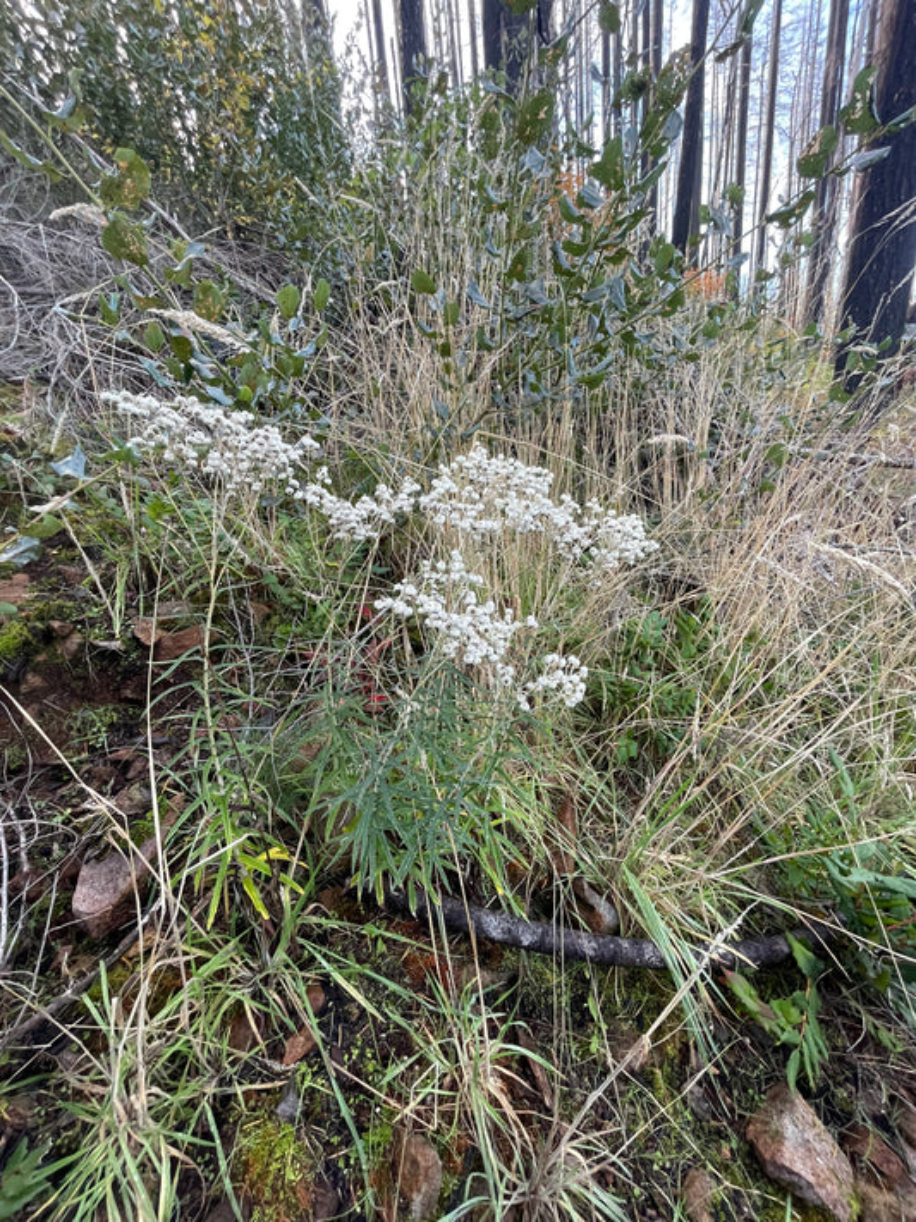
The thin branch @ <604, 942> appears at a camera distance of 50.4 centimeters.
The distance from the camera to the white flower cluster @ <530, 511> is 52.7 centimeters.
From where the picture was taken, the rock @ <110, 889> is about 46.9 centimeters away.
A string stretched from pixel <695, 810> to the rock @ <110, 889> would measure 52.4 centimeters.
Pixel <595, 1050> lies at a distance from the white flower cluster @ <530, 511> of about 41.3 centimeters.
The distance from the camera to pixel <595, 1050> comes out to 46.0 centimeters.
